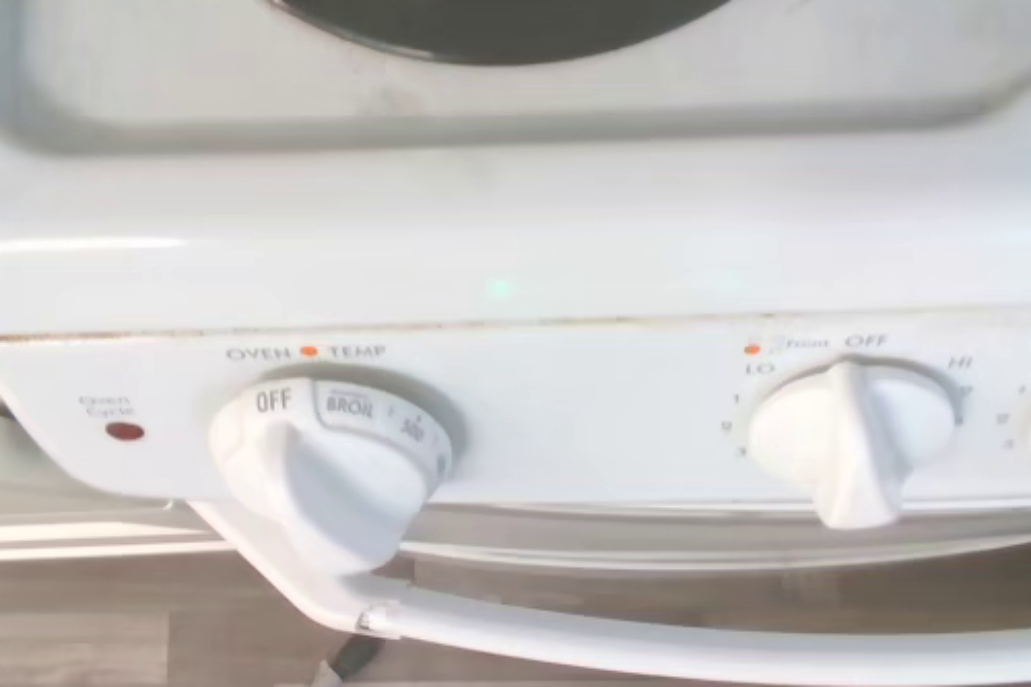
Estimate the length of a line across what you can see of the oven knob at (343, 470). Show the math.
True size ≈ 5.2 cm
Endpoints: (237, 398), (413, 517)
Size in pixels = √((413 - 237)² + (517 - 398)²) = 212 px
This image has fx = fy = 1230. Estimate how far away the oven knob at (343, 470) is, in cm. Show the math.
Distance = focal length × true size / size in pixels = 1230 × 5.2 / 212 = 30.2 cm
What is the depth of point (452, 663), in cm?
117.3
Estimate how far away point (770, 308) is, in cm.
27.8
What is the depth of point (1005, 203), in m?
0.258
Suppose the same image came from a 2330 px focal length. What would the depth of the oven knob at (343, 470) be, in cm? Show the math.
Distance = focal length × true size / size in pixels = 2330 × 5.2 / 212 = 57.2 cm
